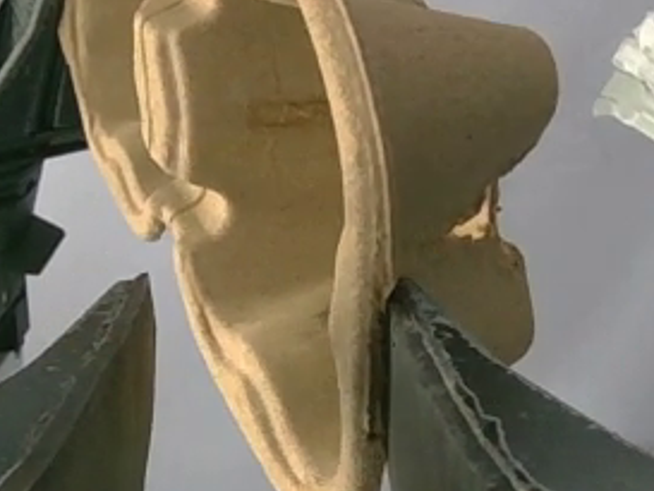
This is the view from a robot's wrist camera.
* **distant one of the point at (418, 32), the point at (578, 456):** The point at (418, 32).
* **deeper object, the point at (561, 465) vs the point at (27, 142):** The point at (27, 142).
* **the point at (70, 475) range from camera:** 8.7 cm.
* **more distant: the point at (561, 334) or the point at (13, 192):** The point at (561, 334).
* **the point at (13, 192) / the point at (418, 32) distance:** 30.2 cm.
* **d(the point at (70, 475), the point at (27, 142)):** 28.4 cm.
